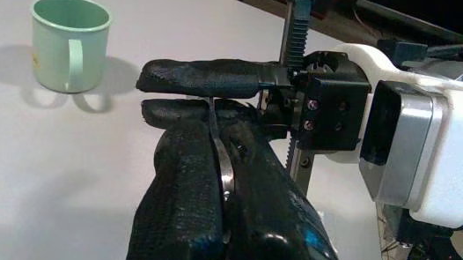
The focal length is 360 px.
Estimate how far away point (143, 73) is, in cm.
15.8
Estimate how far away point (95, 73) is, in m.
0.401
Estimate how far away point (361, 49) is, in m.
0.162
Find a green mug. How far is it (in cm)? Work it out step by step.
Pixel: (59, 70)
Edges: (33, 44), (106, 44)
Span in the image = 106 − 33 = 73 px
Physical span ≈ 7.5 cm
Distance from the camera = focal length × physical span / span in the image = 360 × 7.5 / 73 = 37.0 cm
